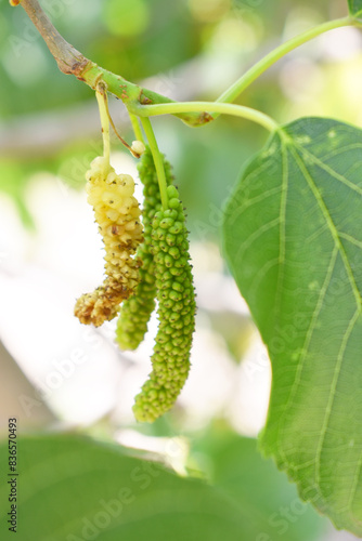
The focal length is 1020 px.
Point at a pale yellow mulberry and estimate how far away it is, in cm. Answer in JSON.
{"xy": [114, 239], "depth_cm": 22.2}
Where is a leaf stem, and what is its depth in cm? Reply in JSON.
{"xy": [211, 110], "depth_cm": 22.7}
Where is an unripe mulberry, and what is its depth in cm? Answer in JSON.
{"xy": [170, 312], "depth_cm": 22.6}
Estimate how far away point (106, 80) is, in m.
0.218
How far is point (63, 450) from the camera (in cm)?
20.5
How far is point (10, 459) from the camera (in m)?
0.198
